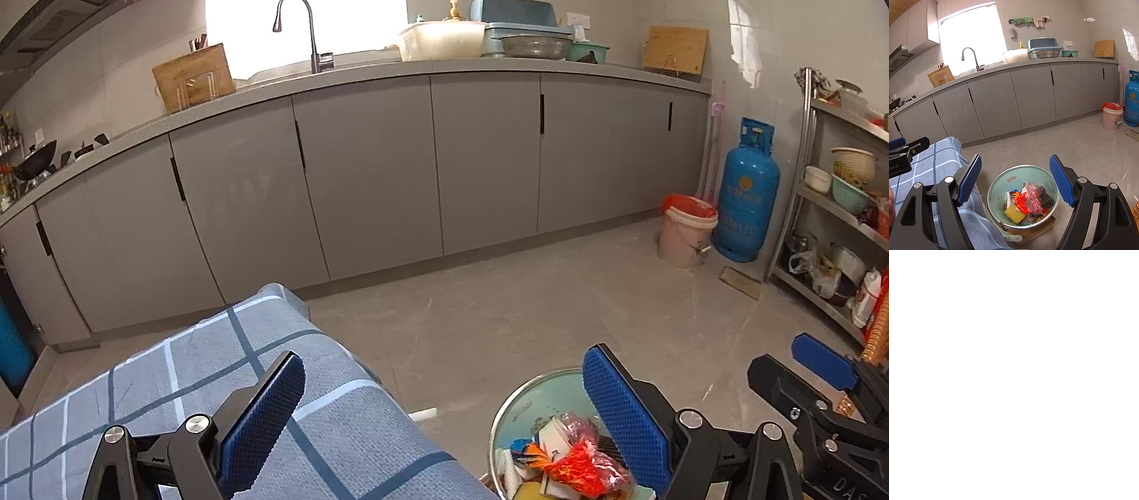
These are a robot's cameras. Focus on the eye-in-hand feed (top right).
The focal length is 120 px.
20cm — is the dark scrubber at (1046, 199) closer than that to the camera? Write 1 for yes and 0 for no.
0
